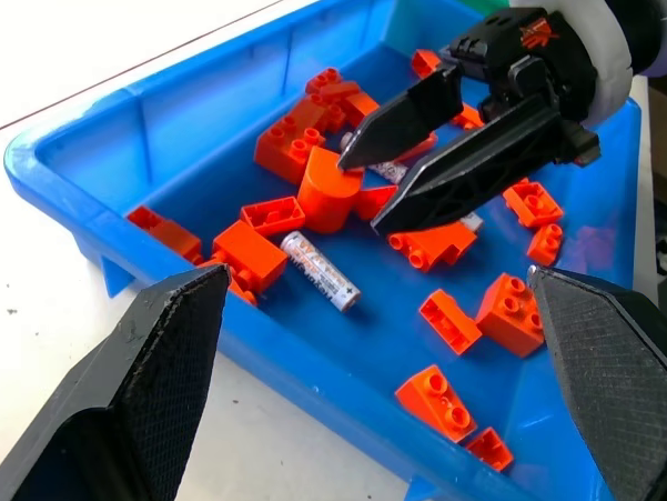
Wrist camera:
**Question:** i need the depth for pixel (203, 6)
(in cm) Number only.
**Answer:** 33.6

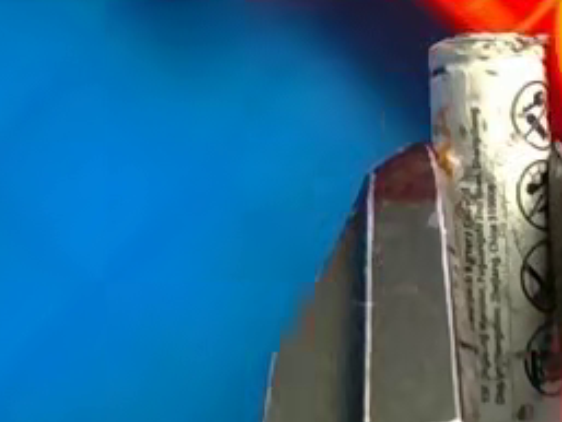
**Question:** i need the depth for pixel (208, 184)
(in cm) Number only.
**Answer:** 12.7

